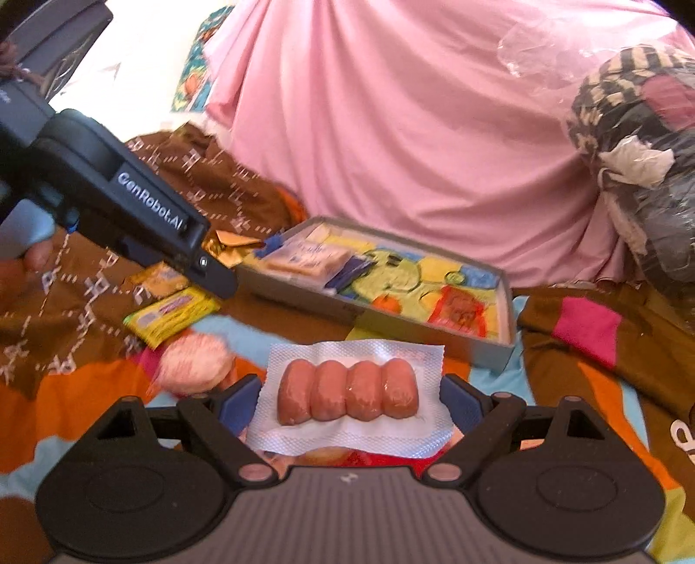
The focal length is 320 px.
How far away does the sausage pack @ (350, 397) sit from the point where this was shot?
121 millimeters
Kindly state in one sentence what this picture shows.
The picture shows a robotic gripper holding a packaged food item over a colourful cloth, with a shallow box and other packaged items behind it.
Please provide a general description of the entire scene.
A black gripper holds a clear pack of four sausages in the foreground, above a multicoloured patterned fabric. Behind it are a shallow grey-sided box holding packaged items, a yellow packet and a round pinkish item. A pink sheet is draped across the background, and a bundle in clear plastic is visible on the right.
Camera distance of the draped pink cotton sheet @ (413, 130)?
535 millimeters
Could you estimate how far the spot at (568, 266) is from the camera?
488 millimeters
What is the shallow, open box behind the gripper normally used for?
Holding or storing items.
